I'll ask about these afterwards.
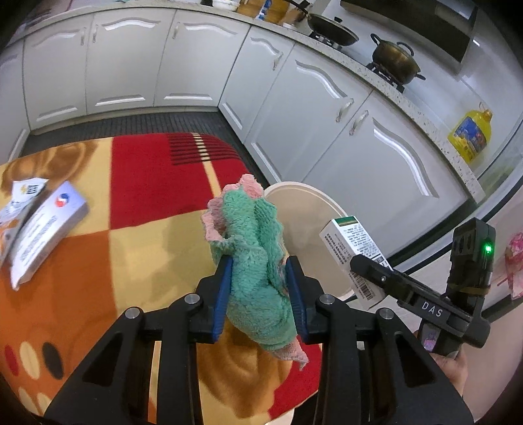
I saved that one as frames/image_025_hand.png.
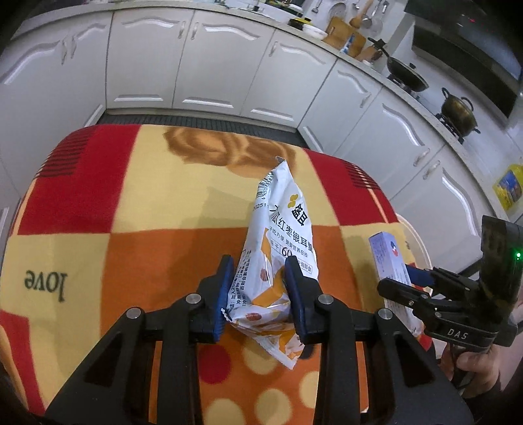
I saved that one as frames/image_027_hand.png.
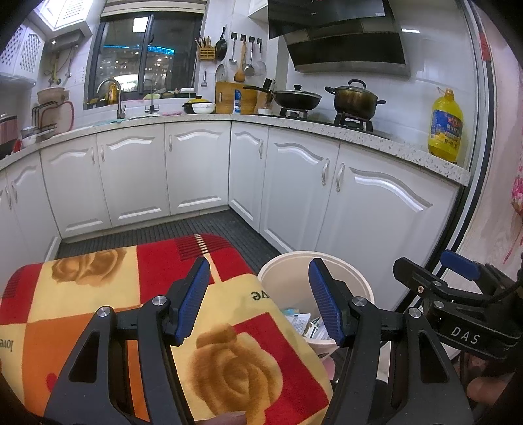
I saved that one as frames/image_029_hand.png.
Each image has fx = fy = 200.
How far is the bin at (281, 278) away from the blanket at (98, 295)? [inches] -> About 16.5 inches.
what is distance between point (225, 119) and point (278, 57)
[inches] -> About 32.0 inches.
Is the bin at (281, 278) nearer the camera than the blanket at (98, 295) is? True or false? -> False.
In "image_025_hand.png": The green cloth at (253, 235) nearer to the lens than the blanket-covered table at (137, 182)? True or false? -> True.
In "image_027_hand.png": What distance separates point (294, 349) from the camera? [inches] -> About 4.1 inches.
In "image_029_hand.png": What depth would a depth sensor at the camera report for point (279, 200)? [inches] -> About 41.0 inches.
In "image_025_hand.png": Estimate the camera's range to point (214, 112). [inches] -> About 51.8 inches.
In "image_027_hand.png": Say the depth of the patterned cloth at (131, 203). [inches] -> About 6.6 inches.
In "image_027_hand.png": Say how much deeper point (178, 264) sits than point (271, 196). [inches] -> About 0.9 inches.
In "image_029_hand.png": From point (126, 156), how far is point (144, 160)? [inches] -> About 5.1 inches.
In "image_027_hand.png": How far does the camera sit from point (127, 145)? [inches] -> About 8.0 inches.
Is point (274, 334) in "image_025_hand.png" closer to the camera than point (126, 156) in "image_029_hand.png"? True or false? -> True.
